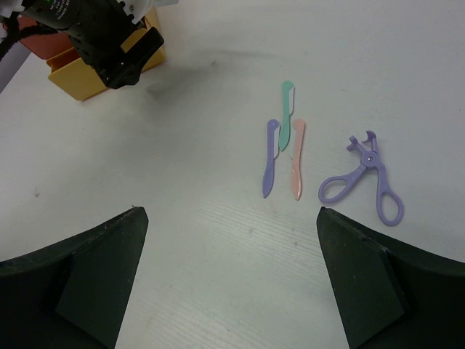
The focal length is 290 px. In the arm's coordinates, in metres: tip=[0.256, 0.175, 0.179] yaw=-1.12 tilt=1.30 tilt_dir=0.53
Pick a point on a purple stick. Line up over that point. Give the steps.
Purple stick: at (270, 169)
Spot straight below the gripper: (281, 260)
Gap right in the image ≈ -0.005 m
Gap up in the image ≈ 0.107 m
Image right, in the arm's axes = (cos(yaw), sin(yaw)) = (cos(-1.12), sin(-1.12)) = (0.436, -0.900)
Image up, in the arm's axes = (-sin(yaw), cos(yaw)) = (0.900, 0.436)
Move = gap right * image right + gap up * image up = -0.005 * (0.436, -0.900) + 0.107 * (0.900, 0.436) = (0.094, 0.051) m
Target = tip + move = (0.256, 0.175) + (0.094, 0.051) = (0.350, 0.226) m
Length of the move = sqrt(0.094^2 + 0.051^2) = 0.107 m
Lined up before the move (within 0.02 m)? 0.107 >= 0.02, so no
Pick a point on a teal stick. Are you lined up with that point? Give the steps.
Teal stick: at (287, 116)
Spot straight below the gripper: (281, 260)
Gap right in the image ≈ 0.021 m
Gap up in the image ≈ 0.177 m
Image right, in the arm's axes = (cos(yaw), sin(yaw)) = (cos(-1.12), sin(-1.12)) = (0.436, -0.900)
Image up, in the arm's axes = (-sin(yaw), cos(yaw)) = (0.900, 0.436)
Move = gap right * image right + gap up * image up = 0.021 * (0.436, -0.900) + 0.177 * (0.900, 0.436) = (0.168, 0.058) m
Target = tip + move = (0.256, 0.175) + (0.168, 0.058) = (0.424, 0.233) m
Length of the move = sqrt(0.168^2 + 0.058^2) = 0.178 m
Lined up (within 0.02 m)? 0.178 >= 0.02, so no
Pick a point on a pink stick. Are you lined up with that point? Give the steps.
Pink stick: at (296, 160)
Spot straight below the gripper: (281, 260)
Gap right in the image ≈ 0.027 m
Gap up in the image ≈ 0.114 m
Image right, in the arm's axes = (cos(yaw), sin(yaw)) = (cos(-1.12), sin(-1.12)) = (0.436, -0.900)
Image up, in the arm's axes = (-sin(yaw), cos(yaw)) = (0.900, 0.436)
Move = gap right * image right + gap up * image up = 0.027 * (0.436, -0.900) + 0.114 * (0.900, 0.436) = (0.114, 0.025) m
Target = tip + move = (0.256, 0.175) + (0.114, 0.025) = (0.370, 0.200) m
Length of the move = sqrt(0.114^2 + 0.025^2) = 0.117 m
Lined up (within 0.02 m)? 0.117 >= 0.02, so no
